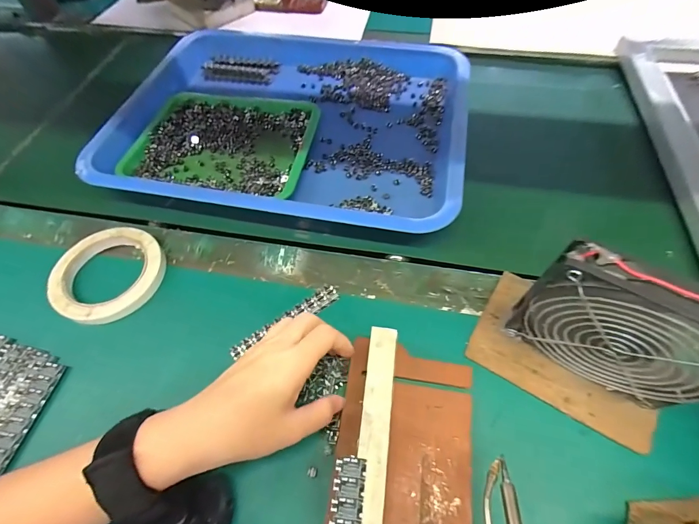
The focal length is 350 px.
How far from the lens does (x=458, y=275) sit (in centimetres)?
34.4

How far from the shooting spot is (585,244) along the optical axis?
0.708 feet

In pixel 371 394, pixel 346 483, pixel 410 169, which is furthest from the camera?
pixel 410 169

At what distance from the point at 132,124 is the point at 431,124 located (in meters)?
0.393

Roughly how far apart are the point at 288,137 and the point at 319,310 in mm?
244

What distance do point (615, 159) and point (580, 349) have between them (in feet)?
1.027

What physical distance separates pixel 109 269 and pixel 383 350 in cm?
29.9

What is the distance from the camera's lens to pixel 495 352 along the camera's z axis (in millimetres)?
302

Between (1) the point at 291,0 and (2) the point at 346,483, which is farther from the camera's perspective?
(1) the point at 291,0

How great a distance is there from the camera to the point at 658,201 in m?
0.394

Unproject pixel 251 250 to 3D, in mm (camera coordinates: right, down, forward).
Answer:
(-103, -12, 369)

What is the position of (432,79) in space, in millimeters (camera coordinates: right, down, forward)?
(123, -272, 524)

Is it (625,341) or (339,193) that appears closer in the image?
(625,341)

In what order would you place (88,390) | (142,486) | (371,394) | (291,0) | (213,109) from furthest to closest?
(291,0)
(213,109)
(88,390)
(371,394)
(142,486)

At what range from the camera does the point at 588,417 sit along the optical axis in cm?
27.5

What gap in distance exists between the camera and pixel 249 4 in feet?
2.105

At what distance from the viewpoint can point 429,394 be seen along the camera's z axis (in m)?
0.279

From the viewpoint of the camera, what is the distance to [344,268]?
35.5cm

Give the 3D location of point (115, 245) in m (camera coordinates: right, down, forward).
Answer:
(-0.246, -0.017, 0.369)

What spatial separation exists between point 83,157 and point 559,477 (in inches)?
22.07

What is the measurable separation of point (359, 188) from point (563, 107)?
33.8 centimetres

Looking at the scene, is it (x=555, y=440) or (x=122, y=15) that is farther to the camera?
(x=122, y=15)

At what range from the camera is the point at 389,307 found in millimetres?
331
